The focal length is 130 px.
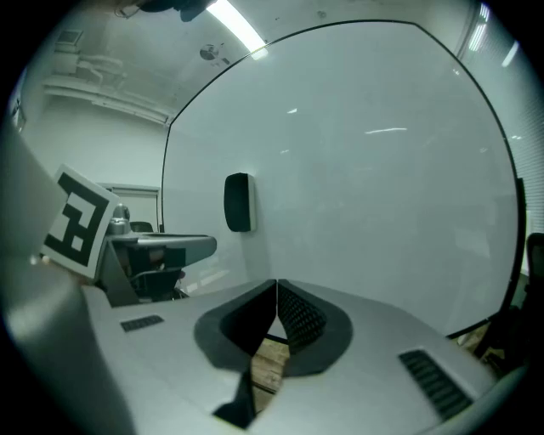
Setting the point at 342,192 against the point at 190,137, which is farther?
the point at 190,137

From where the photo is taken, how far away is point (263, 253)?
24.1 centimetres

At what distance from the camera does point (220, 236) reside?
29.5 cm

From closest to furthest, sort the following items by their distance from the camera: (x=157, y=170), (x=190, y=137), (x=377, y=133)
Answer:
(x=377, y=133)
(x=190, y=137)
(x=157, y=170)

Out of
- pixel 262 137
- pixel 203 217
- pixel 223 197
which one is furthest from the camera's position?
pixel 203 217

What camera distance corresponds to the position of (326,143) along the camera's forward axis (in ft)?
0.602

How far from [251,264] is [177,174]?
0.444m

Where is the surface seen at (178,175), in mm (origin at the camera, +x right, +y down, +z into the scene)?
(-363, -154, 407)

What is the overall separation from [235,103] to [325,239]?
0.400 metres

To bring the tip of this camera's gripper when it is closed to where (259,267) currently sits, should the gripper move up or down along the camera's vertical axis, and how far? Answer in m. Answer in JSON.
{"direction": "down", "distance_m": 0.049}

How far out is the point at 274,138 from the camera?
226 mm

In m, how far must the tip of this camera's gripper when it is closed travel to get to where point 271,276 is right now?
0.142

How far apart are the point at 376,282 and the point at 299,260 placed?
130 millimetres

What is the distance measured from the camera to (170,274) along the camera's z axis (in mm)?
124

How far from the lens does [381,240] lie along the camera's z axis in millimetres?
152

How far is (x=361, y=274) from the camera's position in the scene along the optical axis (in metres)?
0.163

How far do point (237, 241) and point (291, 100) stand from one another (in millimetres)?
317

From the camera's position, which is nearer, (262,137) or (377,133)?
(377,133)

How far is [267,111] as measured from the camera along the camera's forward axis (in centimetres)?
23.1

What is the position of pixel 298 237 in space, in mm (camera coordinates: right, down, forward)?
(41, 36, 209)

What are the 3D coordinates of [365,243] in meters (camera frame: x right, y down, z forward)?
(0.133, 0.040, 0.163)

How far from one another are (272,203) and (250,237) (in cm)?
8.3

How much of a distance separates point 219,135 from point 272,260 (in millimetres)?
338

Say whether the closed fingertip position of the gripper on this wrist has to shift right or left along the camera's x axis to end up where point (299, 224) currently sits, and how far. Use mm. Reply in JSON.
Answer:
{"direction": "right", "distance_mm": 49}

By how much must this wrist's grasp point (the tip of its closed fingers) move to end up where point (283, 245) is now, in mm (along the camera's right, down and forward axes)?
(23, 0, 115)

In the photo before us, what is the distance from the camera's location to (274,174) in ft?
0.743

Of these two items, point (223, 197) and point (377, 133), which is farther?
point (223, 197)
